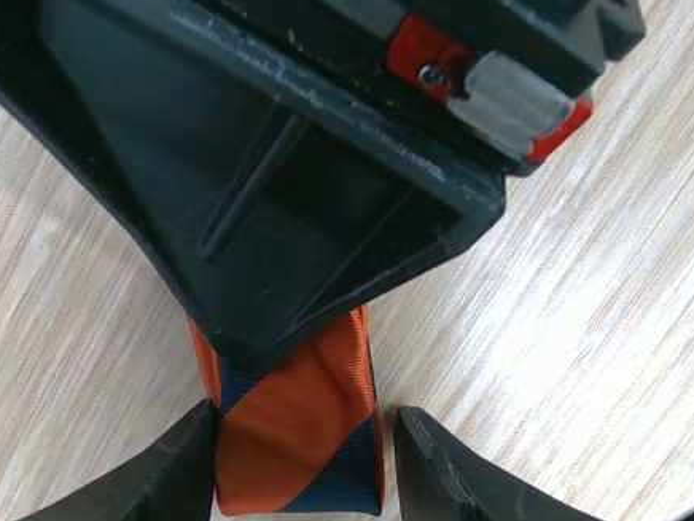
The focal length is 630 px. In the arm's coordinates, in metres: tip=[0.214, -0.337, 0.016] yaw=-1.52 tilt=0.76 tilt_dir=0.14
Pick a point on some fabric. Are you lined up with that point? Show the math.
Fabric: pixel (300, 438)
Going straight down, the gripper lands at: (310, 411)
Gap right in the image ≈ -0.001 m
Gap up in the image ≈ -0.002 m
Image right, in the arm's axes = (cos(yaw), sin(yaw)) = (cos(-1.52), sin(-1.52)) = (0.051, -0.999)
Image up, in the arm's axes = (-sin(yaw), cos(yaw)) = (0.999, 0.051)
Move = gap right × image right + gap up × image up = -0.001 × (0.051, -0.999) + (-0.002) × (0.999, 0.051) = (-0.002, 0.001) m
Target = tip + move = (0.214, -0.337) + (-0.002, 0.001) = (0.212, -0.336) m
Distance to move = √((-0.002)² + 0.001²) = 0.002 m
Lined up (within 0.02 m)? 0.002 < 0.02, so yes
